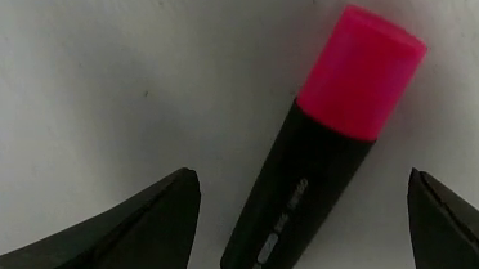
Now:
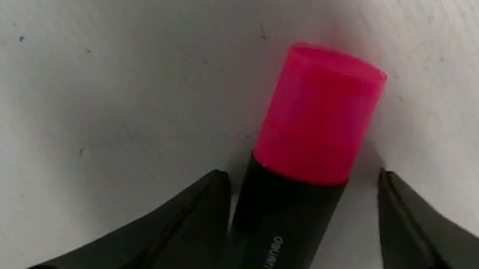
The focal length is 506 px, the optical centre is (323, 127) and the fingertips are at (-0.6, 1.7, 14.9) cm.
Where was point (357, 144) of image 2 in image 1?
[393, 102]
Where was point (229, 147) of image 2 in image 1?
[273, 102]
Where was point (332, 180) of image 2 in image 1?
[364, 135]
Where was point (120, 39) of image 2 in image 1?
out of view
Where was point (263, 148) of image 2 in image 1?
[306, 95]
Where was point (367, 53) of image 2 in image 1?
[408, 23]
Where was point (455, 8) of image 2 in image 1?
out of view
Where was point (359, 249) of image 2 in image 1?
[382, 209]
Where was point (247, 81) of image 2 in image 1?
[298, 41]
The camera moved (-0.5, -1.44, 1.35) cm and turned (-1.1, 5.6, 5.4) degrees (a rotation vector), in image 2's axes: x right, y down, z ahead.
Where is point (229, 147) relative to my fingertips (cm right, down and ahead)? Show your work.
Same point in image 1: (273, 102)
Lens distortion: small
Corrected for the turn = (273, 102) rotated by (1.1, -5.6, -5.4) degrees = (220, 99)
Parallax in y = 99 - 147 = -48 px
Pixels from centre = 99 - 127 = -28 px
Depth = (focal length * move down - pixels from centre * move ahead) / parallax = (506 * (-1.44) - (-28) * 1.35) / (-48) = (-728.64 - (-37.8)) / (-48) = -690.84 / (-48) = 14.4 cm
Right of the camera = (x - centre x) * depth / focal length = (229 - 323) * 14.4 / 506 = -2.7 cm
Down from the camera = (y - centre y) * depth / focal length = (147 - 127) * 14.4 / 506 = 0.6 cm
Offset = (right, down, depth) - fingertips = (-2.7, 0.6, 14.4) - (-0.6, 1.7, 14.9) = (-2.1, -1.1, -0.5) cm
Between the fingers? maybe
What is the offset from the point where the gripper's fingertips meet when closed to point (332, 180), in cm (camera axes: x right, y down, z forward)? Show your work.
Same point in image 1: (364, 135)
Lens distortion: small
Corrected for the turn = (364, 135) rotated by (1.1, -5.6, -5.4) degrees = (315, 124)
Parallax in y = 124 - 180 = -56 px
Pixels from centre = 124 - 127 = -3 px
Depth = (focal length * move down - pixels from centre * move ahead) / parallax = (506 * (-1.44) - (-3) * 1.35) / (-56) = (-728.64 - (-4.05)) / (-56) = -724.59 / (-56) = 12.9 cm
Right of the camera = (x - centre x) * depth / focal length = (332 - 323) * 12.9 / 506 = 0.2 cm
Down from the camera = (y - centre y) * depth / focal length = (180 - 127) * 12.9 / 506 = 1.4 cm
Offset = (right, down, depth) - fingertips = (0.2, 1.4, 12.9) - (-0.6, 1.7, 14.9) = (0.8, -0.3, -2.0) cm
Between the fingers? maybe
